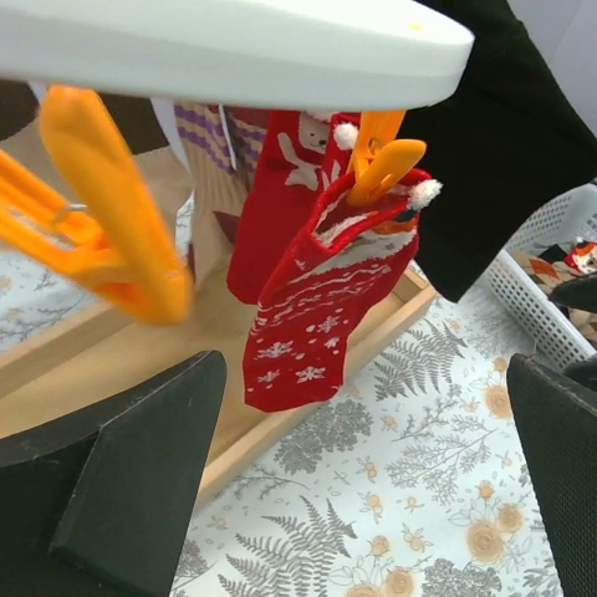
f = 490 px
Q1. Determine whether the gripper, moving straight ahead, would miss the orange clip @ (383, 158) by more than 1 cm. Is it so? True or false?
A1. True

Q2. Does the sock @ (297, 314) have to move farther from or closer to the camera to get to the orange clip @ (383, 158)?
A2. Closer

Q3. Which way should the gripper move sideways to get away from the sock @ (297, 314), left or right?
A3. Right

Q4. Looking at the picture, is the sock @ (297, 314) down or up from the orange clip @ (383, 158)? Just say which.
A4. Down

